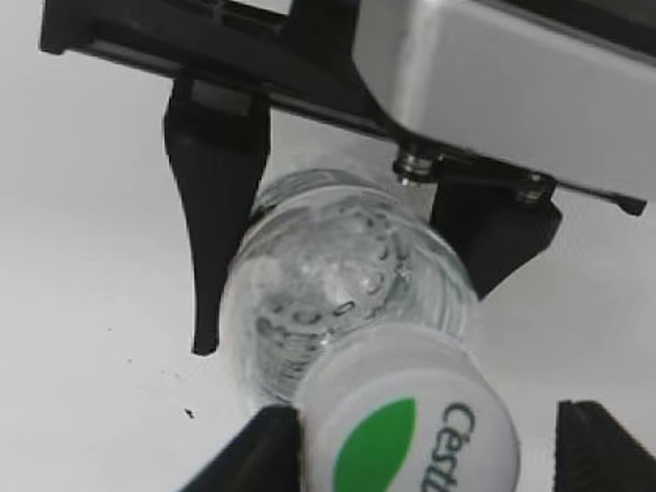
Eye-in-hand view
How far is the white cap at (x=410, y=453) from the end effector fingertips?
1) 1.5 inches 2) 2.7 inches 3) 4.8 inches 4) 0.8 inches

4)

